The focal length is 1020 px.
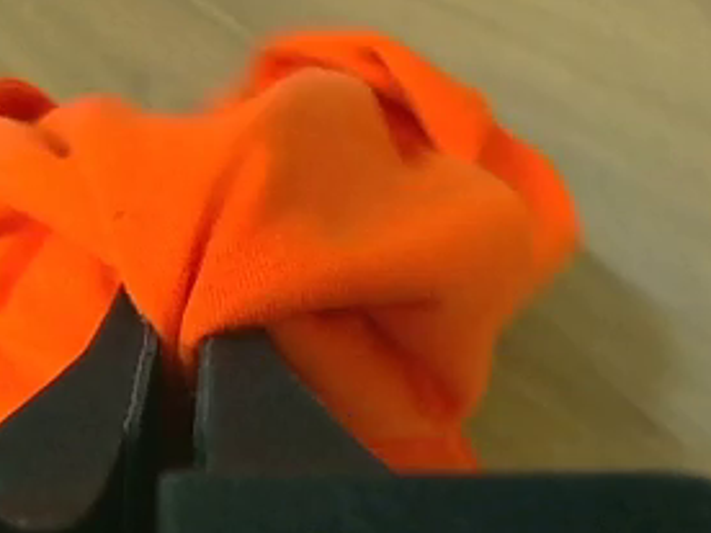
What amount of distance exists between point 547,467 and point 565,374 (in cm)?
3.8

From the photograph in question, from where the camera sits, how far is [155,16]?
547 mm

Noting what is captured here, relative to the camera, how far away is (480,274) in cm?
13.9

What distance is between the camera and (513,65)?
0.47 metres

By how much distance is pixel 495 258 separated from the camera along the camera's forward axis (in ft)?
0.46

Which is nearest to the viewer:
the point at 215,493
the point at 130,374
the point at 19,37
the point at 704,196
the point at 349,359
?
the point at 215,493

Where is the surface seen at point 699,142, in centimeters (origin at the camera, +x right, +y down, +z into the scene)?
(14.3, -5.3, 44.0)

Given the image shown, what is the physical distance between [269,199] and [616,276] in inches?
13.19

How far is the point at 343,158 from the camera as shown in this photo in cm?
13.8

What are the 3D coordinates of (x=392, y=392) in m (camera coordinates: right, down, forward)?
(0.005, 0.016, 0.137)

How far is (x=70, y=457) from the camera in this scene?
0.264ft

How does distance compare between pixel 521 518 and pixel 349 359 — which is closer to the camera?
pixel 521 518

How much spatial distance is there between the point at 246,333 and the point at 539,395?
336mm

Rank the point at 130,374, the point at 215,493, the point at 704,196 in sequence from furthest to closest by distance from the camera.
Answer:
the point at 704,196 > the point at 130,374 > the point at 215,493

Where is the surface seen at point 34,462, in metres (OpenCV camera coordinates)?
(-0.025, 0.015, 0.079)

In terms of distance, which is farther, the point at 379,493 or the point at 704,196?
the point at 704,196

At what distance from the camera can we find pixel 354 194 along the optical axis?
135 mm

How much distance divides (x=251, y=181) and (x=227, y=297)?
0.67 inches

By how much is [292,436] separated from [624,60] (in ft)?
1.33

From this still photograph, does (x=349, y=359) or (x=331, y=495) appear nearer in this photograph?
(x=331, y=495)

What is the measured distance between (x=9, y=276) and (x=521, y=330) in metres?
0.32

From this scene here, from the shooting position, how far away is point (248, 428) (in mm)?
88

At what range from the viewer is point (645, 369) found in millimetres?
426
